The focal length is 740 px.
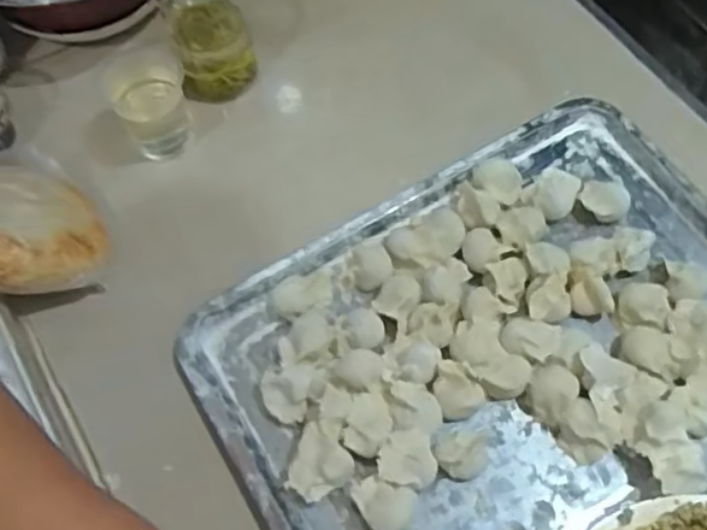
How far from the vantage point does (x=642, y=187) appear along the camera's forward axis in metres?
0.63

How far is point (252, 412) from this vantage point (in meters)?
0.56

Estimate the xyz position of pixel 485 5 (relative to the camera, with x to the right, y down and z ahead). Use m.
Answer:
(0.133, -0.259, 0.737)

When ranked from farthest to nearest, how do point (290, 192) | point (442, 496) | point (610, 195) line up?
point (290, 192)
point (610, 195)
point (442, 496)

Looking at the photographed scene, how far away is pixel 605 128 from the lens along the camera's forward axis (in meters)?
0.66

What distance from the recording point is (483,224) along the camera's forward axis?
593 mm

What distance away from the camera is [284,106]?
0.70 metres

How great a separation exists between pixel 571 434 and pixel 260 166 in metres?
0.35

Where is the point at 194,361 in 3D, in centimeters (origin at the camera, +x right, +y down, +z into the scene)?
(-11.9, 7.3, 56.4)

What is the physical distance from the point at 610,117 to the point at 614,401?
264mm

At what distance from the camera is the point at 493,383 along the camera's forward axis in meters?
0.54

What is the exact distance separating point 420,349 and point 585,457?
0.14 meters

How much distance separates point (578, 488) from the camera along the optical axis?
523mm

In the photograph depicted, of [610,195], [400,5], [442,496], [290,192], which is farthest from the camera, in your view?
[400,5]

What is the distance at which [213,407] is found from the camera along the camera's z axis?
1.787 feet

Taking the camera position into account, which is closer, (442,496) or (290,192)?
(442,496)

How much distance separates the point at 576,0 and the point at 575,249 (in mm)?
302

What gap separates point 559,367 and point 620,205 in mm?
158

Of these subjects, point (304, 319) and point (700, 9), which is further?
point (700, 9)

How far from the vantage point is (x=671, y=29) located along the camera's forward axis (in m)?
0.82

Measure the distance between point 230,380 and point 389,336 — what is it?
0.414ft

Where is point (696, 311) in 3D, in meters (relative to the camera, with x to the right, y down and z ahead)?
(0.264, 0.036, 0.558)

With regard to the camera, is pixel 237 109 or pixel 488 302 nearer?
pixel 488 302
